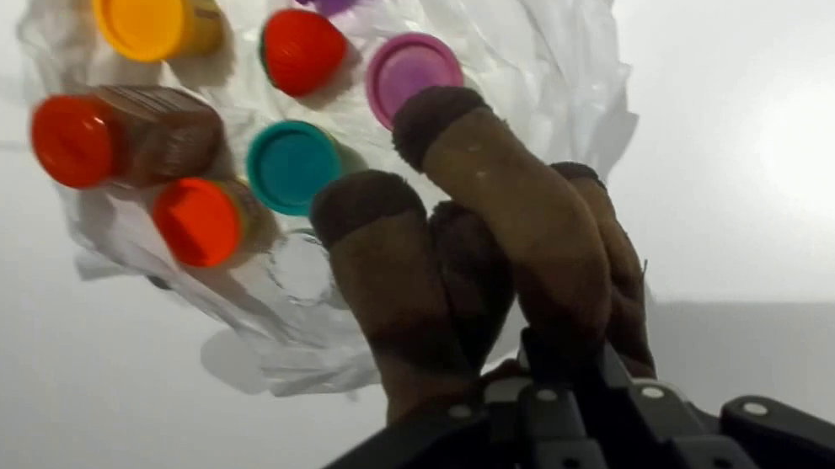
Question: Coming at the red-capped jar at pixel (125,135) from the same side as the brown plush toy at pixel (527,237): is that the right or left in the camera image?
Answer: Right

Question: If they were matching objects, which would take up fewer pixels in this wrist-camera shot, the red-capped jar at pixel (125,135) or the brown plush toy at pixel (527,237)?
Answer: The red-capped jar

Question: If the red-capped jar at pixel (125,135) and the brown plush toy at pixel (527,237) exchange spots in this image, where does the red-capped jar at pixel (125,135) sit relative to the brown plush toy at pixel (527,237), left or right?
Answer: Right

Question: Which direction should the brown plush toy at pixel (527,237) be pushed, away from the camera or toward the camera, so it ends up the same distance from the lens as the red-capped jar at pixel (125,135)?
Answer: Away from the camera

